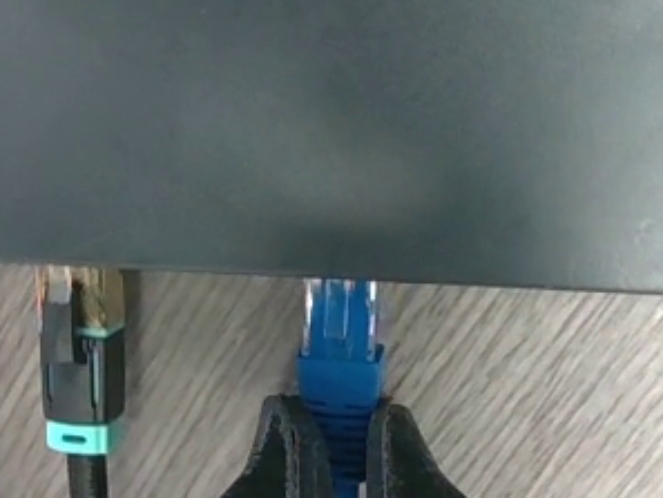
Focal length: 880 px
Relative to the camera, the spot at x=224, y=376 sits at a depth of 15.6 centimetres.
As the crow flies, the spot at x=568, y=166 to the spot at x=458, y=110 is 1.6 centimetres.
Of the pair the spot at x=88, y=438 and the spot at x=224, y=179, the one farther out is the spot at x=88, y=438.
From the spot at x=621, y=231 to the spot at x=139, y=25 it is 7.0 centimetres.
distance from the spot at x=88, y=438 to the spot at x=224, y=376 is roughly 2.6 centimetres
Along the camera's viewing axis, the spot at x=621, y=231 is 11.6 centimetres out.
